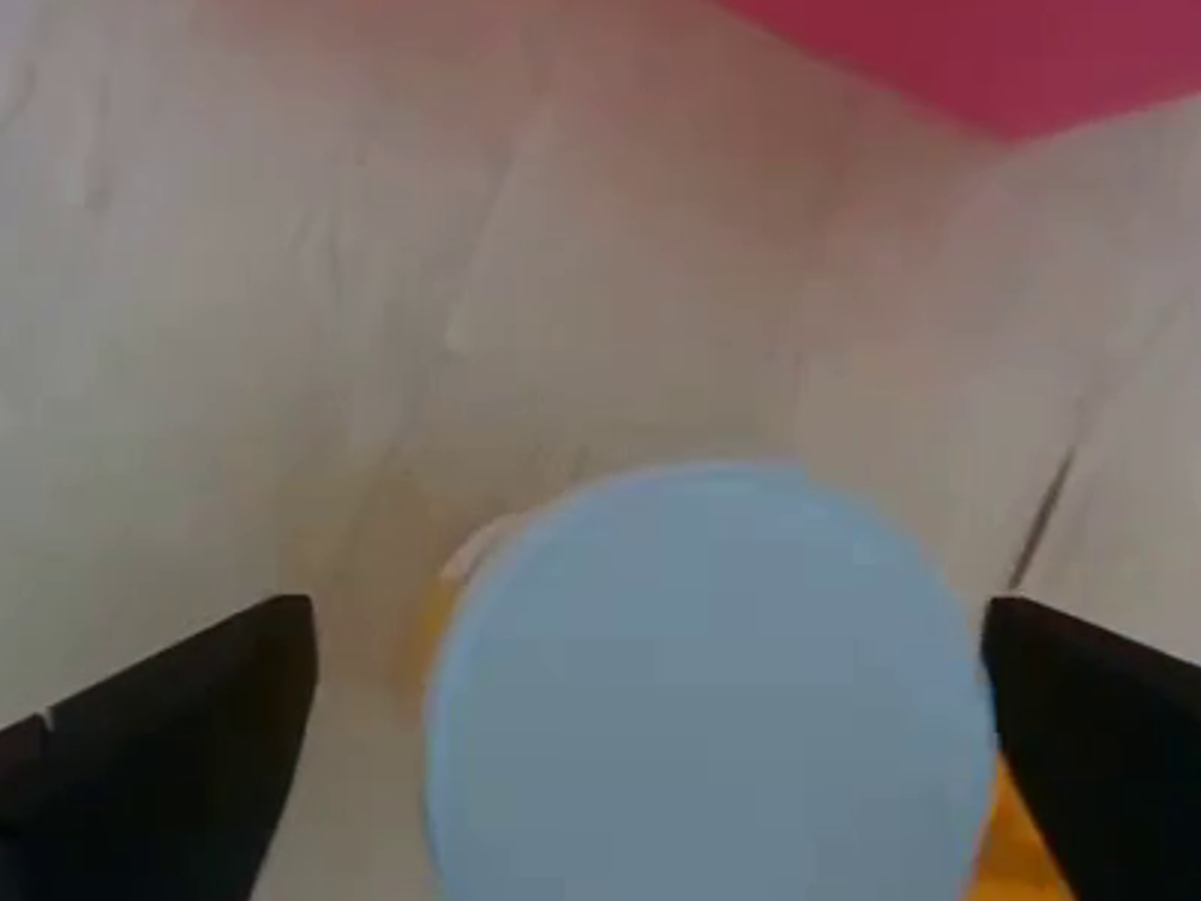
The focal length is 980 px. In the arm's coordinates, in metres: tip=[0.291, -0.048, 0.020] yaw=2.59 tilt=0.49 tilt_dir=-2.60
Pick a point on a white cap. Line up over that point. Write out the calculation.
White cap: at (713, 728)
Where the gripper would land: (615, 636)
Gap right in the image ≈ -0.007 m (measured in the arm's xy plane; from this camera angle, the point appears right of the landing spot)
Gap up in the image ≈ -0.002 m
Image right, in the arm's axes = (cos(yaw), sin(yaw)) = (cos(2.59), sin(2.59)) = (-0.852, 0.524)
Image up, in the arm's axes = (-sin(yaw), cos(yaw)) = (-0.524, -0.852)
Move = gap right * image right + gap up * image up = -0.007 * (-0.852, 0.524) + (-0.002) * (-0.524, -0.852) = (0.007, -0.002) m
Target = tip + move = (0.291, -0.048) + (0.007, -0.002) = (0.298, -0.050) m
Distance to move = sqrt(0.007^2 + (-0.002)^2) = 0.007 m
Lined up before the move (within 0.02 m)? 0.007 < 0.02, so yes
